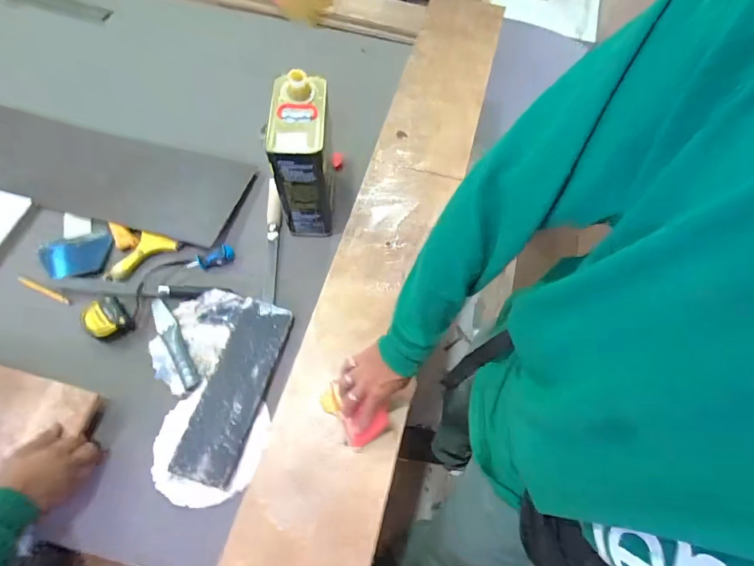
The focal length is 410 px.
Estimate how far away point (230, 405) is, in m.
0.68
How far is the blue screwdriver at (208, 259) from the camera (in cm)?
79.3
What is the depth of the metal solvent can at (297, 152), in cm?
74.8
